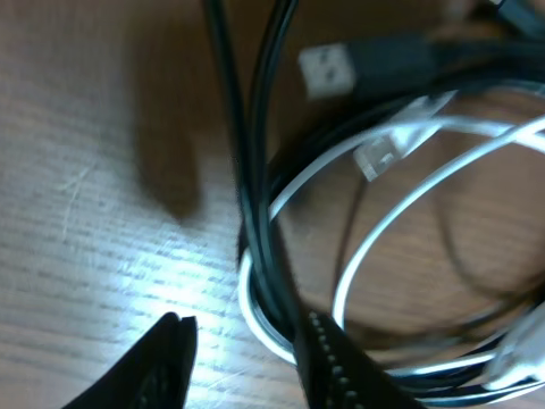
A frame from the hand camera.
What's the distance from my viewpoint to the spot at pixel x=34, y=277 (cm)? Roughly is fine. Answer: 11 cm
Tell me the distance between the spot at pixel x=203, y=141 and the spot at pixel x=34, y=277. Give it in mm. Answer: 71 mm
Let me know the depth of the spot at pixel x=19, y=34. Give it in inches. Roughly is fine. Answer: 4 in
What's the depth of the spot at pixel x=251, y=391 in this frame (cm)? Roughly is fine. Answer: 15 cm
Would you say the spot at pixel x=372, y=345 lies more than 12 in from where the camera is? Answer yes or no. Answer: No
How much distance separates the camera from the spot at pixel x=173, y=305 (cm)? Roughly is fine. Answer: 13 cm
